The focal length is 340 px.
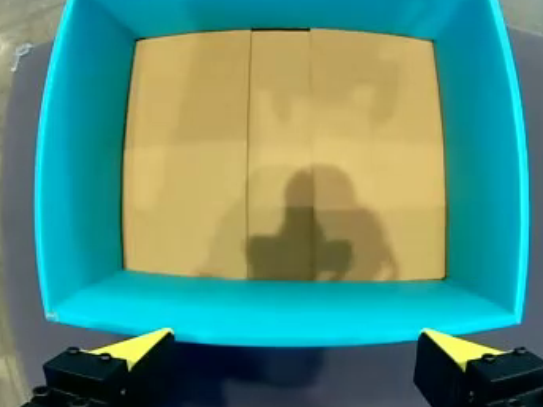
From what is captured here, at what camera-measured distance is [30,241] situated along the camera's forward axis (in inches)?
14.51

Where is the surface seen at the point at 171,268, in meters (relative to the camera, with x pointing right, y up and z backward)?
(-0.108, -0.069, -0.347)

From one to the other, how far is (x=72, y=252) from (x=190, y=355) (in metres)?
0.179

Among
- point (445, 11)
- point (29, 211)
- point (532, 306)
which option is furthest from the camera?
point (29, 211)

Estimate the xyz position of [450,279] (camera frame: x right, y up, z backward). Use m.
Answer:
(0.188, -0.081, -0.312)

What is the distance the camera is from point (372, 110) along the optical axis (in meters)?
0.332

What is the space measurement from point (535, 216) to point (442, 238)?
0.470ft

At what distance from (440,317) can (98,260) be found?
1.024 feet

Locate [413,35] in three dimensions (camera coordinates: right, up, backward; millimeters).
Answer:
(159, 194, -324)

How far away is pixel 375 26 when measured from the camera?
31.8 cm

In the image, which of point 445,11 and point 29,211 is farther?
point 29,211

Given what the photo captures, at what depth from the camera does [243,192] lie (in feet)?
1.121

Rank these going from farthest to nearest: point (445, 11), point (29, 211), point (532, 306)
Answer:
point (29, 211) → point (532, 306) → point (445, 11)

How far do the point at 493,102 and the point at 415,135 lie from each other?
11.1cm

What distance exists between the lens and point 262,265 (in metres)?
0.339

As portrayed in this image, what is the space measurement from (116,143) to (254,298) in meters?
0.223

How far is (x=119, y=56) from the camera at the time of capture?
32.4 cm

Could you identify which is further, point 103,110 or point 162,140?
point 162,140

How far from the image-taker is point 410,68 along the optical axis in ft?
1.077

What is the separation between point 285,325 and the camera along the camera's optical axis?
22.3 cm

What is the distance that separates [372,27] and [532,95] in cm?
23.2

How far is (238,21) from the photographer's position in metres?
0.327

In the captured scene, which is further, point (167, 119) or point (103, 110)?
point (167, 119)
